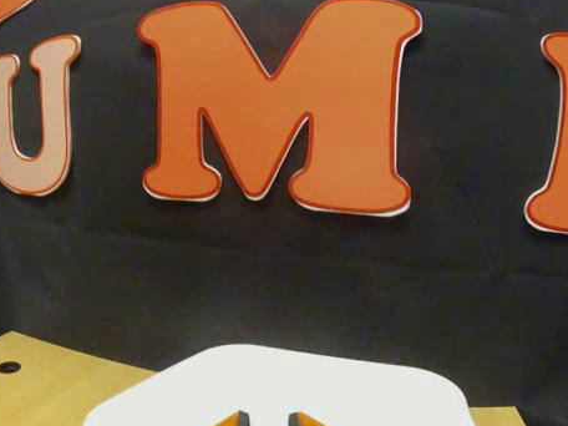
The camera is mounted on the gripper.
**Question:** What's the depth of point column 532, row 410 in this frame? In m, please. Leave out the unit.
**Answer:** 0.474

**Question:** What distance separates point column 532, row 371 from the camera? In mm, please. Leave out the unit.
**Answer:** 459

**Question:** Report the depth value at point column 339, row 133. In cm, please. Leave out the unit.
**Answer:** 45.2

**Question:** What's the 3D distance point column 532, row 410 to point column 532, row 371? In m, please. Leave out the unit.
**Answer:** 0.102

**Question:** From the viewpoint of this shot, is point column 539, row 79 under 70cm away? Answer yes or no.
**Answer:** Yes

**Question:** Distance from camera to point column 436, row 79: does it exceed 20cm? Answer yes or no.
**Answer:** Yes

